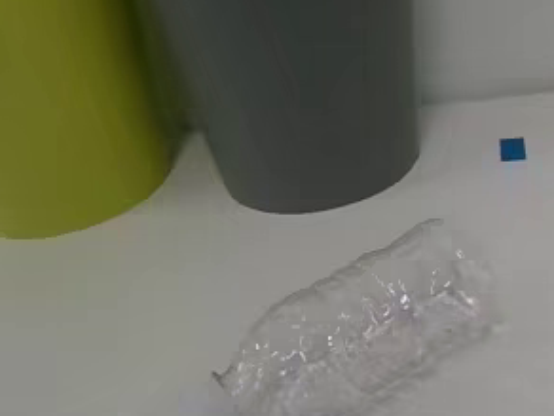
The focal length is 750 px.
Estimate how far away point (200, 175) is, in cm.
61.1
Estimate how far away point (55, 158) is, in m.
0.533
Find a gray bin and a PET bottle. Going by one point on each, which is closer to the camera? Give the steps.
Gray bin: at (296, 40), depth ~ 46.0 cm
PET bottle: at (363, 335), depth ~ 36.9 cm
Compare the depths: 36.9 < 46.0
Answer: PET bottle
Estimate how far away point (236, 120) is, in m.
0.500
